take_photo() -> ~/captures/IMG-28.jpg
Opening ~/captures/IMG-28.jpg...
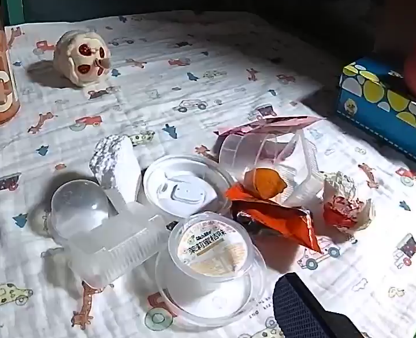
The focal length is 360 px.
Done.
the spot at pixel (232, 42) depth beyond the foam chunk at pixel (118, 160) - 17 inches
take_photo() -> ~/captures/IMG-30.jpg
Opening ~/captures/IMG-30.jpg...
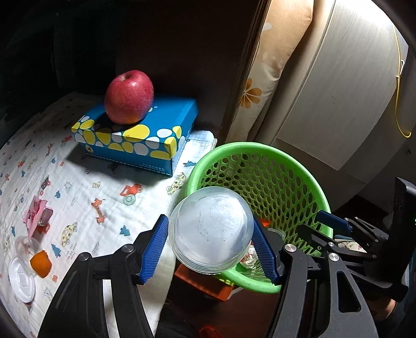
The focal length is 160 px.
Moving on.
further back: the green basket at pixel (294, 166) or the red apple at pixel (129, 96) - The green basket
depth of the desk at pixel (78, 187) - 9 inches
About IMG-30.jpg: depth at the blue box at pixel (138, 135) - 9 inches
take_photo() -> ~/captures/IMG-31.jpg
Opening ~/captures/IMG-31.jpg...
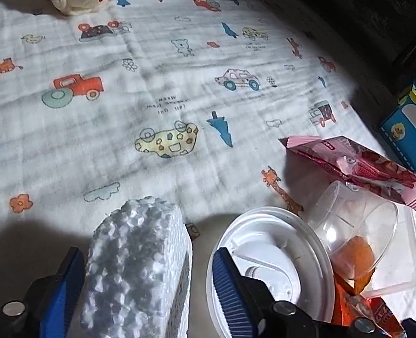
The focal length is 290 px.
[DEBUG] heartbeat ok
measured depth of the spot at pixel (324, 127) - 12 inches
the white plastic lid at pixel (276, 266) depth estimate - 7 inches
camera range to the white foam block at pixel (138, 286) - 3 inches
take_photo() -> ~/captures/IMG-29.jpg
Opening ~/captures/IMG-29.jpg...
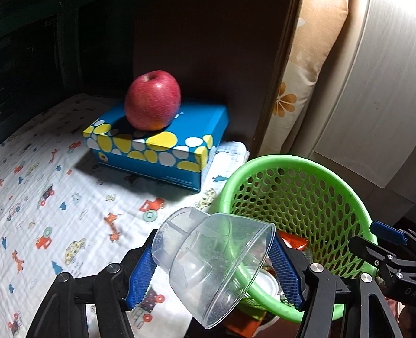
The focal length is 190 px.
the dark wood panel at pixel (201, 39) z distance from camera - 11 inches
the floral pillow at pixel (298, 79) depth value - 20 inches
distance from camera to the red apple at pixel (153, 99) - 9 inches
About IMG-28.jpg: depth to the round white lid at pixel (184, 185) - 15 inches
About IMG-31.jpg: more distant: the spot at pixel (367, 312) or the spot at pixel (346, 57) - The spot at pixel (346, 57)
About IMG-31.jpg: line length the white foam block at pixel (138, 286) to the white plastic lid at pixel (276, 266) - 5 inches
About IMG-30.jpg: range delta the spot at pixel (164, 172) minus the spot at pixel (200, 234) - 7 inches
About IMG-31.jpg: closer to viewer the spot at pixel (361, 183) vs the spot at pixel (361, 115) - The spot at pixel (361, 183)
